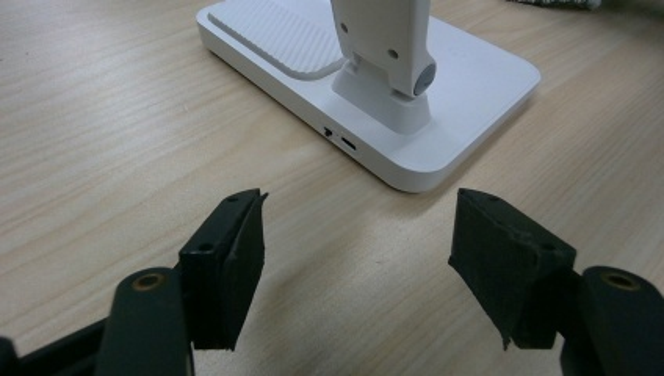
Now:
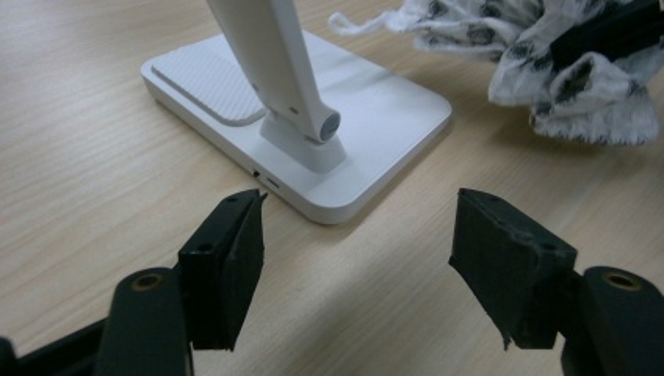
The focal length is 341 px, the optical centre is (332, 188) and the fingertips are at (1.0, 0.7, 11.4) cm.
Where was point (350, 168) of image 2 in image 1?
[436, 131]
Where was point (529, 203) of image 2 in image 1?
[634, 184]
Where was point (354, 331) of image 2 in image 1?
[448, 312]
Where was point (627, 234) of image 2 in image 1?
out of view
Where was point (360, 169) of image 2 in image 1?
[449, 133]
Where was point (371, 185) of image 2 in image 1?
[462, 151]
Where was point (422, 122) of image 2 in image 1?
[510, 88]
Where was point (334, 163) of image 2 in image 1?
[420, 124]
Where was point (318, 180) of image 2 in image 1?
[403, 142]
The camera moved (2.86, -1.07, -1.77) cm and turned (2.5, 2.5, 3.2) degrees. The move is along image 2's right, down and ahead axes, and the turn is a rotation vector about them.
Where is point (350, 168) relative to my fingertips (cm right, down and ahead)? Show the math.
Match in image 1: (436, 131)
Lens distortion: small
Corrected for the turn = (436, 131) rotated by (-2.5, -2.5, -3.2) degrees = (416, 142)
Disparity in x = 416 - 350 = 66 px
Pixels from centre = 416 - 332 = 84 px
Depth = (focal length * move right - pixels from centre * move ahead) / disparity = (341 * 2.86 - 84 * (-1.77)) / 66 = (975.26 - (-148.68)) / 66 = 1123.94 / 66 = 17.0 cm
Right of the camera = (x - centre x) * depth / focal length = (350 - 332) * 17.0 / 341 = 0.9 cm
Down from the camera = (y - centre y) * depth / focal length = (168 - 188) * 17.0 / 341 = -1.0 cm
From the fingertips = (right, down, depth) - fingertips = (0.9, -1.0, 17.0) - (1.0, 0.7, 11.4) = (-0.1, -1.7, 5.6) cm
If I closed now, would that point be between the fingertips? no
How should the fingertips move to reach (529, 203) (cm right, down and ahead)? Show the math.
Match in image 1: (634, 184)
Lens distortion: small
Corrected for the turn = (634, 184) rotated by (-2.5, -2.5, -3.2) degrees = (608, 183)
Disparity in x = 608 - 529 = 79 px
Pixels from centre = 608 - 332 = 276 px
Depth = (focal length * move right - pixels from centre * move ahead) / disparity = (341 * 2.86 - 276 * (-1.77)) / 79 = (975.26 - (-488.52)) / 79 = 1463.78 / 79 = 18.5 cm
Right of the camera = (x - centre x) * depth / focal length = (529 - 332) * 18.5 / 341 = 10.7 cm
Down from the camera = (y - centre y) * depth / focal length = (203 - 188) * 18.5 / 341 = 0.8 cm
From the fingertips = (right, down, depth) - fingertips = (10.7, 0.8, 18.5) - (1.0, 0.7, 11.4) = (9.7, 0.1, 7.1) cm
If I closed now, would that point be between the fingertips? no
